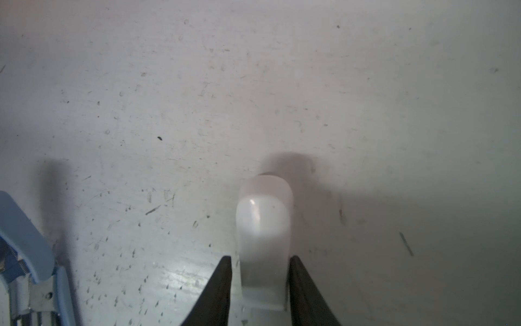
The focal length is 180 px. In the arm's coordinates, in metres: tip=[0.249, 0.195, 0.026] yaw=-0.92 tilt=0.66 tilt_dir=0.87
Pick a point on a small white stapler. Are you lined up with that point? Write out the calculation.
Small white stapler: at (263, 225)
Where the gripper would land, going straight down: (257, 264)
Gap right in the image ≈ 0.006 m
Gap up in the image ≈ 0.021 m
Image right, in the arm's axes = (cos(yaw), sin(yaw)) = (cos(-0.92), sin(-0.92)) = (0.606, -0.796)
Image up, in the arm's axes = (-sin(yaw), cos(yaw)) = (0.796, 0.606)
Move = gap right * image right + gap up * image up = 0.006 * (0.606, -0.796) + 0.021 * (0.796, 0.606) = (0.020, 0.008) m
Target = tip + move = (0.249, 0.195) + (0.020, 0.008) = (0.269, 0.203) m
Distance to move = sqrt(0.020^2 + 0.008^2) = 0.022 m
Lined up (within 0.02 m)? 0.022 >= 0.02, so no
